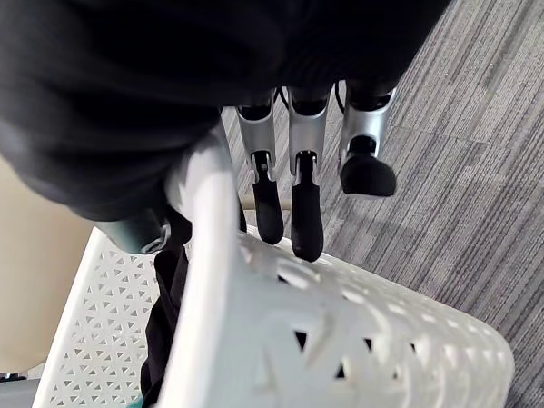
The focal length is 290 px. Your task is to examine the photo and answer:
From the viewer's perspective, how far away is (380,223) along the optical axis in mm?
676

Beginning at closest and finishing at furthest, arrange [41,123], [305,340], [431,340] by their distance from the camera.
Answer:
[41,123], [305,340], [431,340]

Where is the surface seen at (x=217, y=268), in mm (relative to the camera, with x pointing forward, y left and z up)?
(64, 12, -15)

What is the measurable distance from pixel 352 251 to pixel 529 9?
0.585 meters

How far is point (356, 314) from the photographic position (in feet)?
0.330

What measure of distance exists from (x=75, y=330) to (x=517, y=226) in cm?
65.7

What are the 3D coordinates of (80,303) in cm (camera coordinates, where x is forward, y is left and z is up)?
(22.6, 15.9, -8.3)

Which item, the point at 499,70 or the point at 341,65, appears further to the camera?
the point at 499,70

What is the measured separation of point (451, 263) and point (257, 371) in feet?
2.001

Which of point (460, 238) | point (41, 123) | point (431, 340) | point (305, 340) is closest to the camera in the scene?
point (41, 123)

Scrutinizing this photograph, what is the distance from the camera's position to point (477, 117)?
0.606 m

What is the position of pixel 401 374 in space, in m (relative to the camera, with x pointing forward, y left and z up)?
(0.104, -0.047, -0.062)

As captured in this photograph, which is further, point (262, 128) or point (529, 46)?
point (529, 46)

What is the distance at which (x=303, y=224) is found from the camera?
0.128m

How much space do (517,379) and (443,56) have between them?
2.114 feet

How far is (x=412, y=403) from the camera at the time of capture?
0.106m

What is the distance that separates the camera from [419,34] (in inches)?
2.54

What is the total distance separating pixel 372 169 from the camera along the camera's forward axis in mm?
107

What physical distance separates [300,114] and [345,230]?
2.156 feet

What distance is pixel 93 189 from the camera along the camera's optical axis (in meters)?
0.061

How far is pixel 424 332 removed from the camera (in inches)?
4.67

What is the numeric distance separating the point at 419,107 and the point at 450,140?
11.2cm
